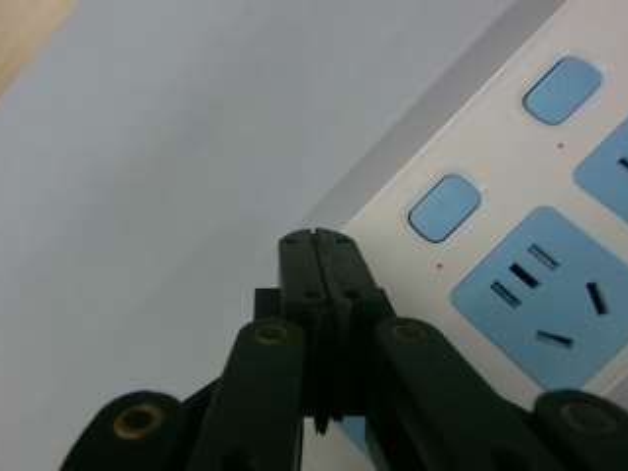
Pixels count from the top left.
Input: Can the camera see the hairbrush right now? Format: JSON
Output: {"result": false}
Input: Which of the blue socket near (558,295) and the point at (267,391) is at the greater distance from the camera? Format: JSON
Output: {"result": "blue socket near (558,295)"}
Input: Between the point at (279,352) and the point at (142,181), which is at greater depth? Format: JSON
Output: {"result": "point at (142,181)"}
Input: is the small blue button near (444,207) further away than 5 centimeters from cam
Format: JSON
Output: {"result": true}
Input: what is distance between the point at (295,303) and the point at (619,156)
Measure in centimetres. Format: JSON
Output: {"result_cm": 8.9}
